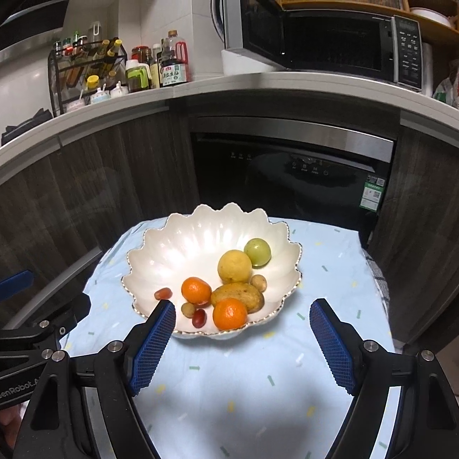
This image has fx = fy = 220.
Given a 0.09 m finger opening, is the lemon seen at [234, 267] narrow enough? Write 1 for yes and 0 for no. 1
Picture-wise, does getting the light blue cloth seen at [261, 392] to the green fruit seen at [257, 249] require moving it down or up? Up.
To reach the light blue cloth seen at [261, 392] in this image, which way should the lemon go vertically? Down.
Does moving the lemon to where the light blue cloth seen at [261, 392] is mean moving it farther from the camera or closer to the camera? Closer.
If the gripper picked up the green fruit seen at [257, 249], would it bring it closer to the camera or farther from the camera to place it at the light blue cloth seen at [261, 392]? Closer.
